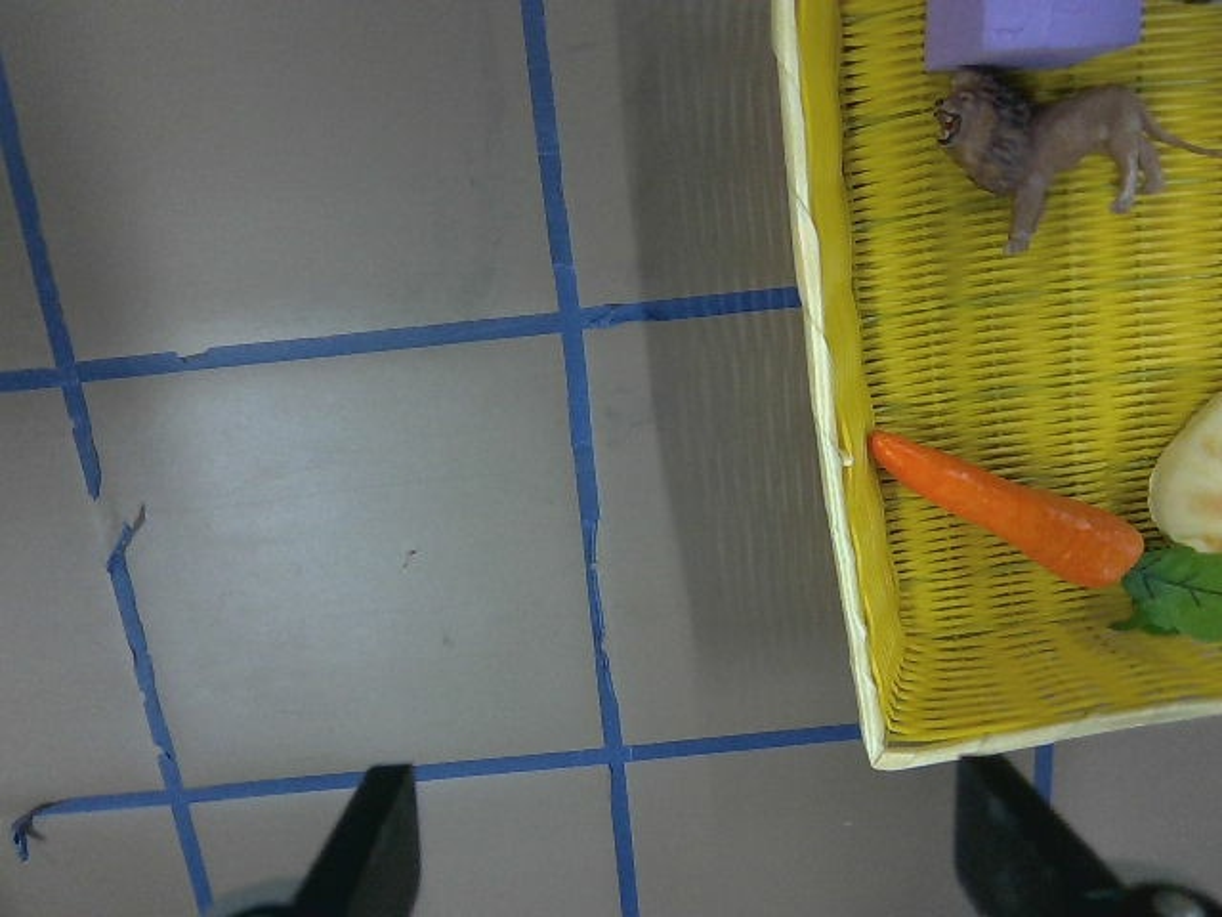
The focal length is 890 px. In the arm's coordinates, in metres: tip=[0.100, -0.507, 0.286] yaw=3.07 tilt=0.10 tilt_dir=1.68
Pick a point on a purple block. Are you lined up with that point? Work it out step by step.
Purple block: at (1003, 33)
Where the gripper would land: (632, 463)
Gap right in the image ≈ 0.141 m
Gap up in the image ≈ 0.176 m
Image right, in the arm's axes = (cos(yaw), sin(yaw)) = (cos(3.07), sin(3.07)) = (-0.997, 0.072)
Image up, in the arm's axes = (-sin(yaw), cos(yaw)) = (-0.072, -0.997)
Move = gap right × image right + gap up × image up = 0.141 × (-0.997, 0.072) + 0.176 × (-0.072, -0.997) = (-0.153, -0.165) m
Target = tip + move = (0.100, -0.507) + (-0.153, -0.165) = (-0.053, -0.672) m
Length of the move = √((-0.153)² + (-0.165)²) = 0.225 m
Lined up (within 0.02 m)? 0.225 ≥ 0.02, so no
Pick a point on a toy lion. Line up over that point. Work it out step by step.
Toy lion: at (1012, 144)
Where the gripper would land: (632, 463)
Gap right in the image ≈ 0.160 m
Gap up in the image ≈ 0.140 m
Image right, in the arm's axes = (cos(yaw), sin(yaw)) = (cos(3.07), sin(3.07)) = (-0.997, 0.072)
Image up, in the arm's axes = (-sin(yaw), cos(yaw)) = (-0.072, -0.997)
Move = gap right × image right + gap up × image up = 0.160 × (-0.997, 0.072) + 0.140 × (-0.072, -0.997) = (-0.170, -0.128) m
Target = tip + move = (0.100, -0.507) + (-0.170, -0.128) = (-0.070, -0.635) m
Length of the move = √((-0.170)² + (-0.128)²) = 0.213 m
Lined up before moving (within 0.02 m)? 0.213 ≥ 0.02, so no
